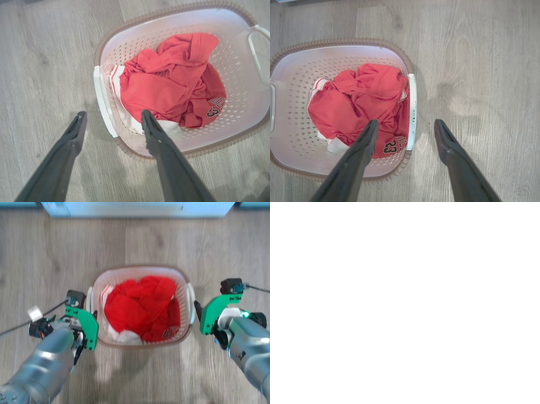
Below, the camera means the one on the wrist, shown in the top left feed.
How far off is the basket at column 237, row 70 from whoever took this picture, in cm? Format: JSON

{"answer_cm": 30.2}

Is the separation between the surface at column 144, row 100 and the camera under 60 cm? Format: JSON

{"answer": true}

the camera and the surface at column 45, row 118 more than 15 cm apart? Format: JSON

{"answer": true}

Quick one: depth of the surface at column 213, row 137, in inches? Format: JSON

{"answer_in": 10.9}

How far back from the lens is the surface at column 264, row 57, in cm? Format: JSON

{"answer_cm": 43.9}

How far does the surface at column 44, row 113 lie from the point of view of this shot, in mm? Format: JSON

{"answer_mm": 343}

